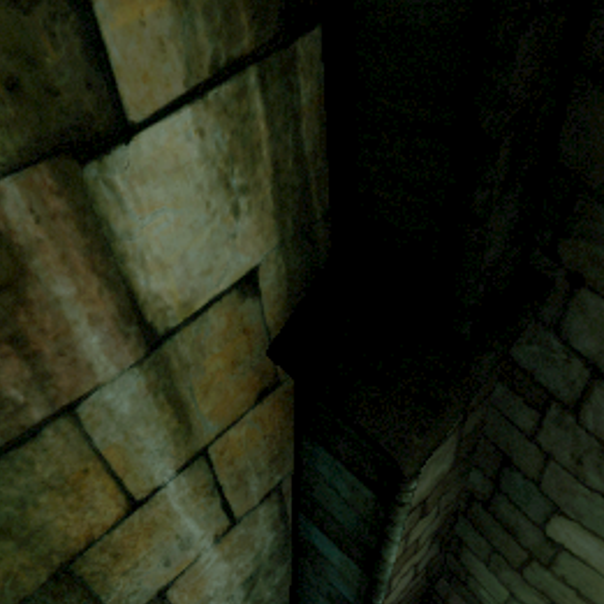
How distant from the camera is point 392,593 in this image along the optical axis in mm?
4799

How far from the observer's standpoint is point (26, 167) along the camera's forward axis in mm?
1913

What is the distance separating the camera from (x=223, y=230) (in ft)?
8.47

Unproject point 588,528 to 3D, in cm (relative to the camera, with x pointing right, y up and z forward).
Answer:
(146, -116, 357)

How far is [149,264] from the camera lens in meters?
2.42

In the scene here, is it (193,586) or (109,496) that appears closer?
(109,496)

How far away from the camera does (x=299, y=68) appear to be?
2.40 meters

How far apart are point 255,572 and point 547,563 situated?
188cm

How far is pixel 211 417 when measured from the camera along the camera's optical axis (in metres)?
3.25

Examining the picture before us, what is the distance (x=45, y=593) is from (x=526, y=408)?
7.45 ft

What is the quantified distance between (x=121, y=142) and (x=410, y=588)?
14.0ft

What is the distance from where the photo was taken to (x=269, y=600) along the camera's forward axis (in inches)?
212

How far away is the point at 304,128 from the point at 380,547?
227 cm

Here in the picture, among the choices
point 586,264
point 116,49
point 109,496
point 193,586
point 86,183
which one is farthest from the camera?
point 193,586

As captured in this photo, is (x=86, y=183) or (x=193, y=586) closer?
(x=86, y=183)

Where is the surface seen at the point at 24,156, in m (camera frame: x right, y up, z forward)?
(-0.66, 0.34, 1.89)

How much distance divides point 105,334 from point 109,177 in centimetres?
58

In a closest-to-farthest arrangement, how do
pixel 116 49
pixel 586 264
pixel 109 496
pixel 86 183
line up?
pixel 116 49, pixel 86 183, pixel 586 264, pixel 109 496

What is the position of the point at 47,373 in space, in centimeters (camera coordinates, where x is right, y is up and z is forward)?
(-78, -23, 237)

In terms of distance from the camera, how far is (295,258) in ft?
9.84

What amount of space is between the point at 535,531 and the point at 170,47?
3.30 m

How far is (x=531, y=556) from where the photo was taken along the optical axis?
14.0ft
